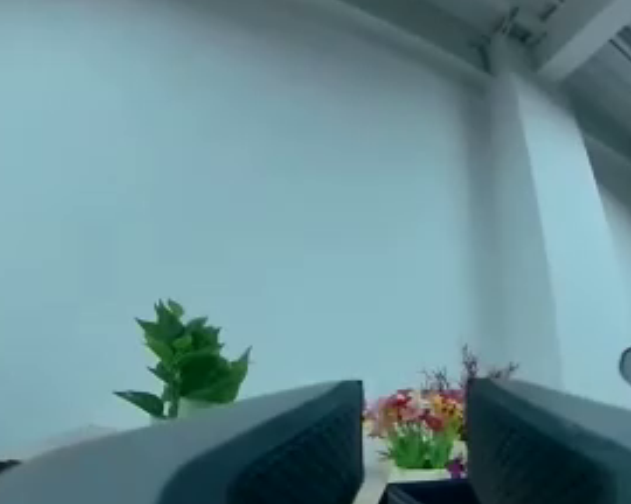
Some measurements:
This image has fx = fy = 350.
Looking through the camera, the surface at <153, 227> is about 1109 millimetres away.
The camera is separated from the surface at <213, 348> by 620 millimetres.
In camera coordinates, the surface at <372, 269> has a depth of 1249 millimetres.
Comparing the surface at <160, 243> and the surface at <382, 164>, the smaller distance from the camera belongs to the surface at <160, 243>.
